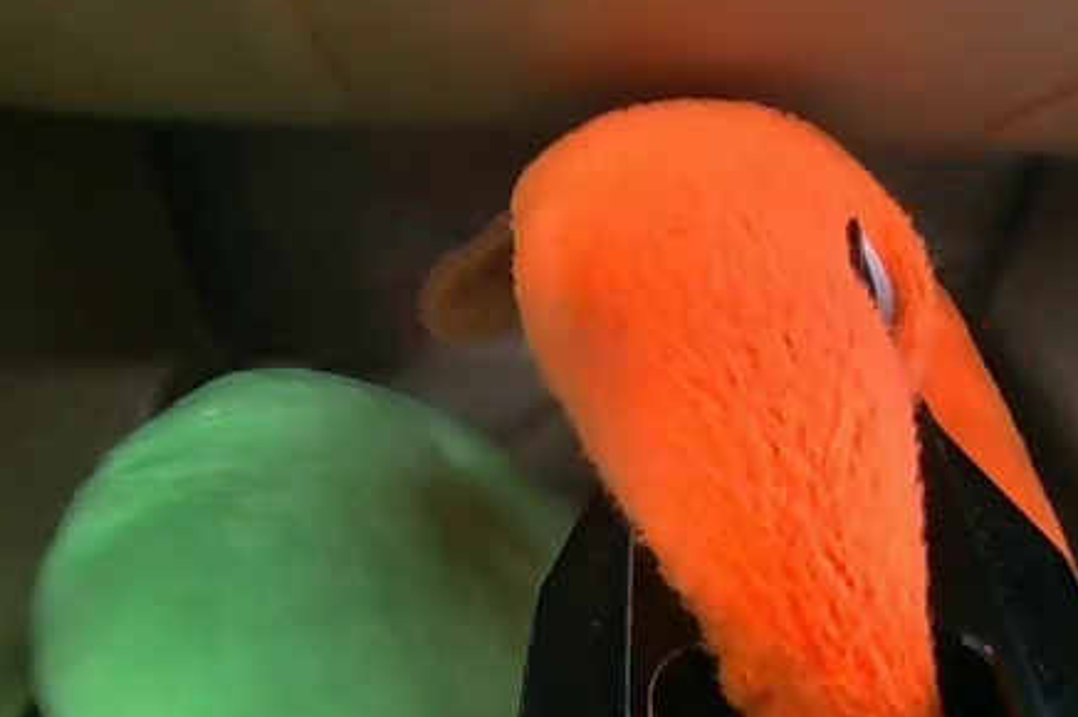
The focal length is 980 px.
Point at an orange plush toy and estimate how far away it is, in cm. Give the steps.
Pixel: (730, 305)
Endpoints: (574, 131), (933, 658)
Size in the image = sqrt((933 - 574)^2 + (658 - 131)^2) = 638 px
True size ≈ 4.7 cm
Distance = focal length * true size / size in the image = 980 * 4.7 / 638 = 7.2 cm
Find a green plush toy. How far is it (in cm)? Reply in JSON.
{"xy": [268, 626], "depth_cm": 11.7}
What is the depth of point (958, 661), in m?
0.064
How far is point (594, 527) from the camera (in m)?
0.080
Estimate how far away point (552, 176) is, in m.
0.076
